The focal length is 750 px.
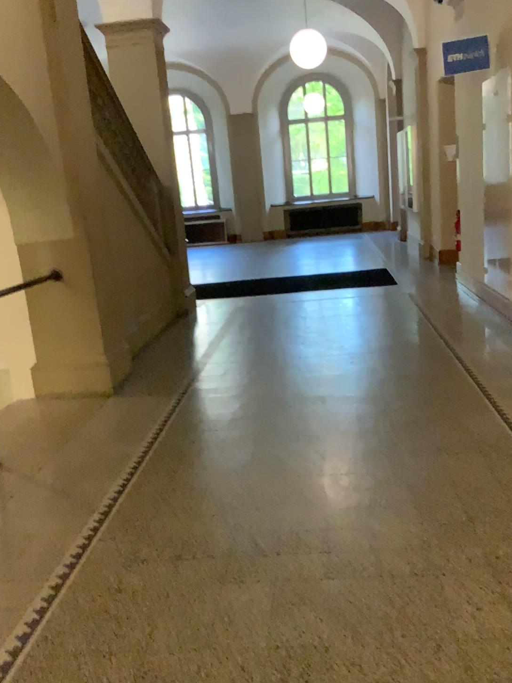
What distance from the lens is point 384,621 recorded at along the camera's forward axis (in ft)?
8.10

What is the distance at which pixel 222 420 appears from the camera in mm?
4731

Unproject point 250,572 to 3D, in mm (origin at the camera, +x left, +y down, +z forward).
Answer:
(22, 885, 2874)

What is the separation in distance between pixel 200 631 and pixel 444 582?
0.88 metres

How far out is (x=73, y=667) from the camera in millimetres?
2378

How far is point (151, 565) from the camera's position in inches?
118

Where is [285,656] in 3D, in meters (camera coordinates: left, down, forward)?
(-0.09, 0.99, 2.34)

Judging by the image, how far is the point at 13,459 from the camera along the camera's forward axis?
4407 millimetres

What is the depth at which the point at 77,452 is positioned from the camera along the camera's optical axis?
4.43 metres

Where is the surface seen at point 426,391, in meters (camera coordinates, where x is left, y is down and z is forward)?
(-1.10, 0.33, 4.84)

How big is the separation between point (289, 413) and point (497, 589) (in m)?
2.28

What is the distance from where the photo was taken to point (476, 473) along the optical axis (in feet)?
11.7

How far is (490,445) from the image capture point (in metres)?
3.88

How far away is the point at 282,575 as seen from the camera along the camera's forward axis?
2.83 metres
